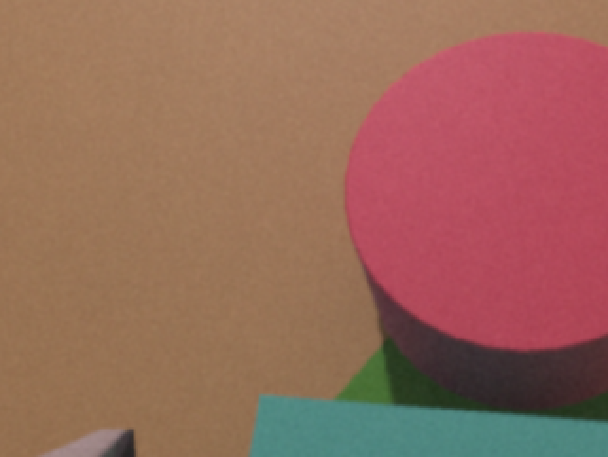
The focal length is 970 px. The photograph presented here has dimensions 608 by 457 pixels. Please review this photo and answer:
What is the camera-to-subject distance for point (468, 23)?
0.22 meters

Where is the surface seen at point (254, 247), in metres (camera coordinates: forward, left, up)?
(0.202, 0.010, -0.004)

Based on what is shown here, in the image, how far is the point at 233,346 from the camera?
193 mm

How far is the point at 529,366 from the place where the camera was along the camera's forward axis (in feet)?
0.50

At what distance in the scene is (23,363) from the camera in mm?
201

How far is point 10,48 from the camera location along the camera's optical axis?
0.24 meters

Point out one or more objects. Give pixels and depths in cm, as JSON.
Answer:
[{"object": "cylinder", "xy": [529, 217], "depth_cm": 15.6}]

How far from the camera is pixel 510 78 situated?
16.9cm

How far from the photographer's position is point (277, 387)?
187mm

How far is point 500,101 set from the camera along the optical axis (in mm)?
167
